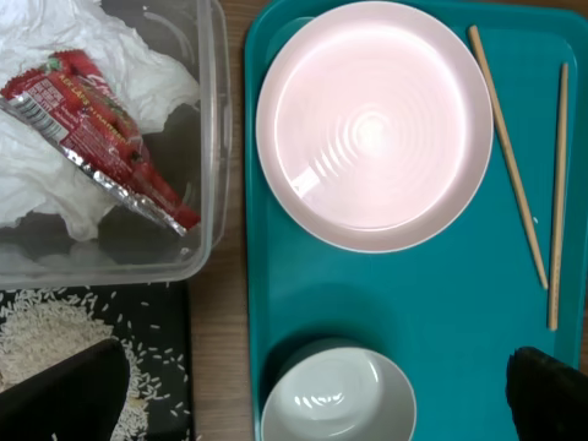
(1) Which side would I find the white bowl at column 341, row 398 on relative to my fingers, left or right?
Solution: right
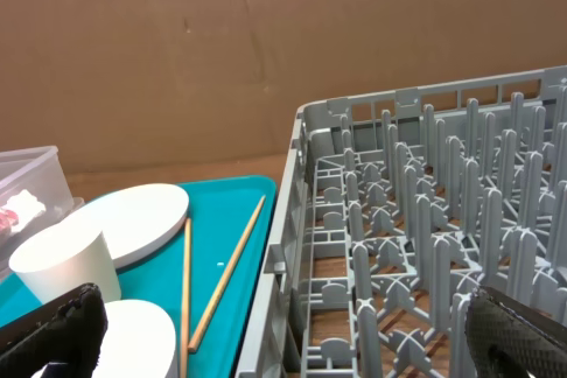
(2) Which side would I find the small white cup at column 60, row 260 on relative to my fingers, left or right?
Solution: left
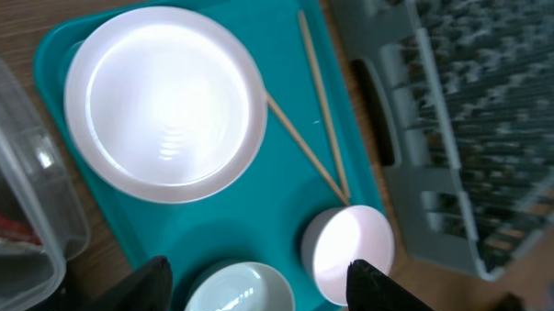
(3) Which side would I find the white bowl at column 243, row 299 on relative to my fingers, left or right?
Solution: left
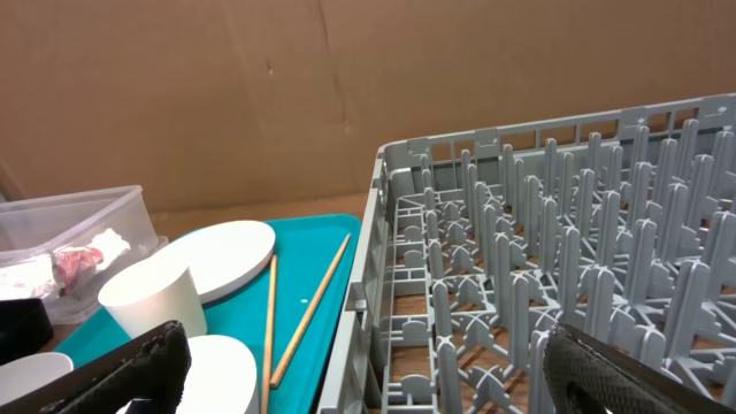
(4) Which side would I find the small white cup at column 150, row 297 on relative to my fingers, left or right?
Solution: left
